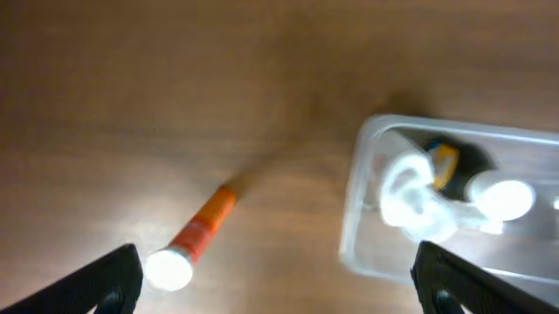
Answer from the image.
(1) Which way should the gripper move sideways to bump into the orange tube at pixel <193, 239>, right or left, from the camera's view?
Solution: Left.
(2) Does dragging the orange tube at pixel <193, 239> rightward take it away from the middle of the image?
Solution: No.
(3) Moving the container at pixel <511, 248> away from the photo's centre by pulling: which side is the puller on, left or right?
Solution: Right.
